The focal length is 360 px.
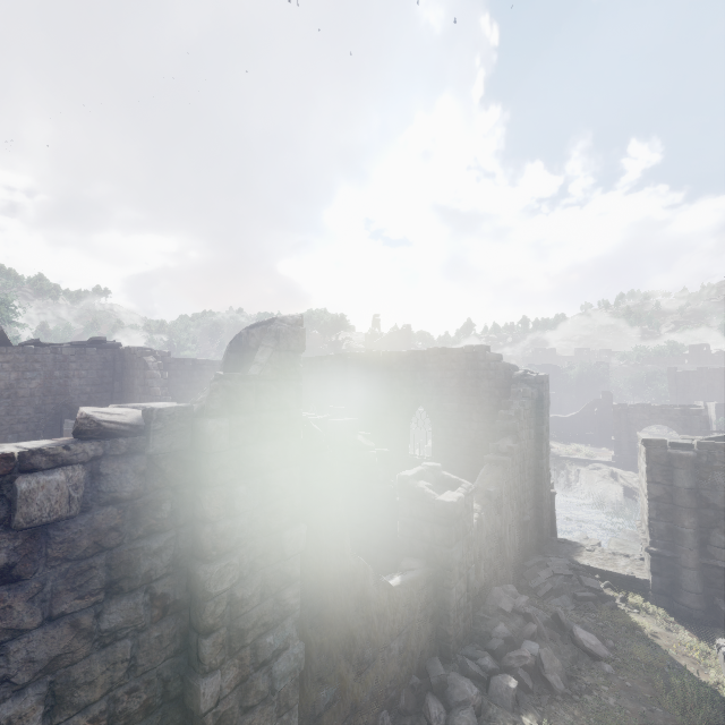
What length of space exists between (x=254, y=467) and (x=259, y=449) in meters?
0.21

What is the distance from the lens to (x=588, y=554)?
1471cm

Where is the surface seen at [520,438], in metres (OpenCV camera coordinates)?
(6.13, 2.96, 14.05)

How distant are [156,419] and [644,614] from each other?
15.4m

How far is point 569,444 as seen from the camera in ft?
152

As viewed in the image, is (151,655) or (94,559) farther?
(151,655)

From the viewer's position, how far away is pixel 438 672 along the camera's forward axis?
22.9ft

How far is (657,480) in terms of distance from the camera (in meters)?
12.5

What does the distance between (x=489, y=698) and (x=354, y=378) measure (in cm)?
1600

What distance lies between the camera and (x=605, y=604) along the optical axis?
1173 centimetres

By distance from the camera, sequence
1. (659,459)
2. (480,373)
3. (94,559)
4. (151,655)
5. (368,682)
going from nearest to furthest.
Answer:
(94,559) < (151,655) < (368,682) < (659,459) < (480,373)

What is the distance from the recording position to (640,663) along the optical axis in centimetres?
899

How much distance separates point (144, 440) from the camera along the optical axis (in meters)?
3.46

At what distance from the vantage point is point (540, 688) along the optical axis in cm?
780

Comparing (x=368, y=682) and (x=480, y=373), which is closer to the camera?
(x=368, y=682)

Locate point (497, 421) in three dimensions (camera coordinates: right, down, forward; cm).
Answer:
(521, 229, 1395)

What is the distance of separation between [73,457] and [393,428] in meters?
18.2

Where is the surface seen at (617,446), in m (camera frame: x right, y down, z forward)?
(27.20, 8.99, 38.59)

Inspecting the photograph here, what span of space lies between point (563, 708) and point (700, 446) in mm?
9496

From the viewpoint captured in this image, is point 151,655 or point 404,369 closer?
point 151,655

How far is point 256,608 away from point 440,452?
15617 millimetres

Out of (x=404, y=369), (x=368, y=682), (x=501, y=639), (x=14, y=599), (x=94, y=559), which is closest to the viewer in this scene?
(x=14, y=599)

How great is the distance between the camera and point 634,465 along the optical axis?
37.5m
